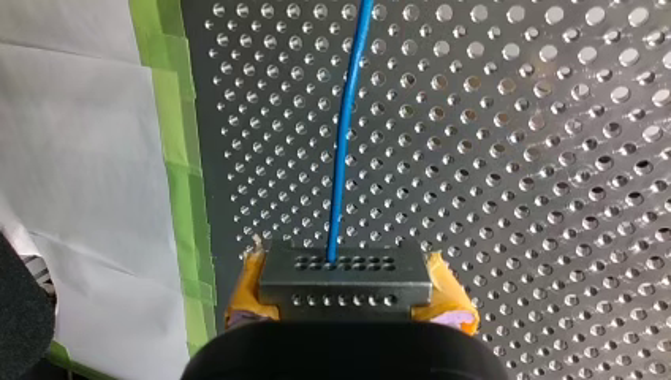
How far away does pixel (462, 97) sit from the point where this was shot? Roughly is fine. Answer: 30 centimetres, roughly.
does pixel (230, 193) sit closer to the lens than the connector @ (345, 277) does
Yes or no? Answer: no
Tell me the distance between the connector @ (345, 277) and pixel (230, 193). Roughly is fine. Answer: Straight line: 31 centimetres.
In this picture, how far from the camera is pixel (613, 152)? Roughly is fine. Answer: Close to 28 centimetres.
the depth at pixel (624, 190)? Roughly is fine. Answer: About 28 centimetres from the camera.
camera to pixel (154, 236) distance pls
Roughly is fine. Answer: The camera is 48 centimetres from pixel (154, 236).
